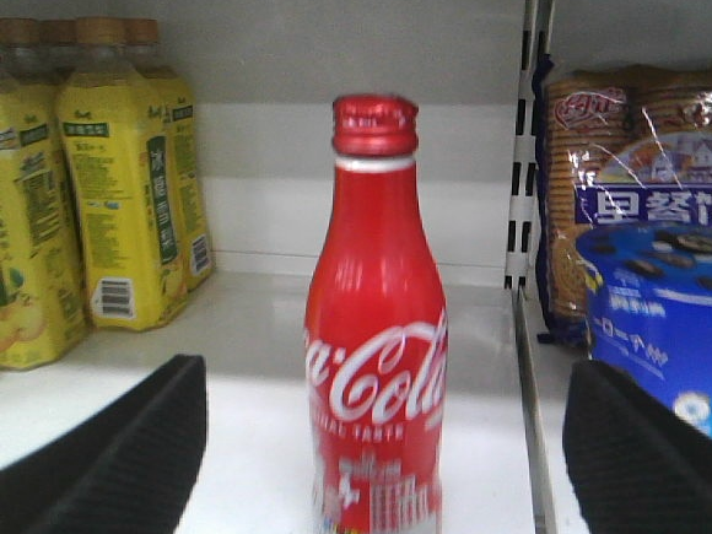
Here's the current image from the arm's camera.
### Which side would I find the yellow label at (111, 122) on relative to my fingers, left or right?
left

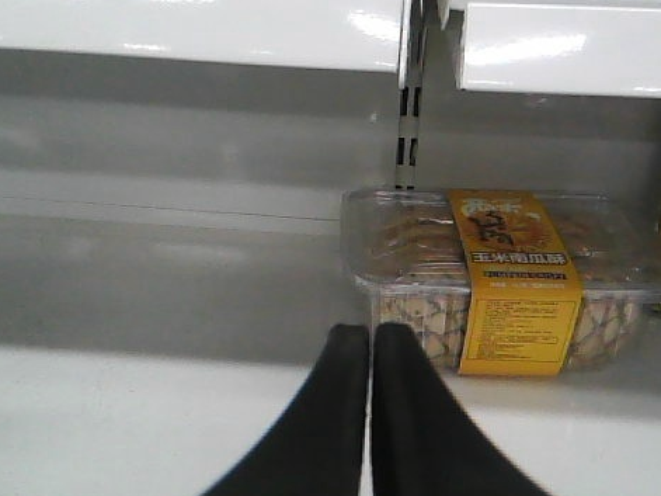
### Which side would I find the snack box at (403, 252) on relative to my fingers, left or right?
right

